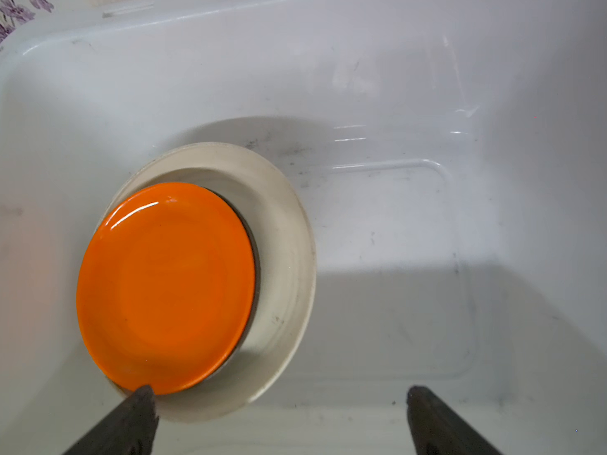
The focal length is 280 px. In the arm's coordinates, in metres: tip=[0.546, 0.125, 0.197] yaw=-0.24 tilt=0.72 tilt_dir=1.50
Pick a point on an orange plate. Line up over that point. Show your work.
Orange plate: pixel (164, 296)
Going straight down, the gripper lands at: (295, 356)
Gap right in the picture: about -0.102 m
Gap up in the picture: about 0.040 m
Picture right, in the arm's axes = (cos(yaw), sin(yaw)) = (cos(-0.24), sin(-0.24)) = (0.971, -0.238)
Picture up, in the arm's axes = (-sin(yaw), cos(yaw)) = (0.238, 0.971)
Move = gap right * picture right + gap up * picture up = -0.102 * (0.971, -0.238) + 0.040 * (0.238, 0.971) = (-0.090, 0.063) m
Goal = tip + move = (0.546, 0.125) + (-0.090, 0.063) = (0.456, 0.188) m
Length of the move = sqrt((-0.090)^2 + 0.063^2) = 0.110 m
Lined up to begin with (within 0.02 m)? 0.110 >= 0.02, so no
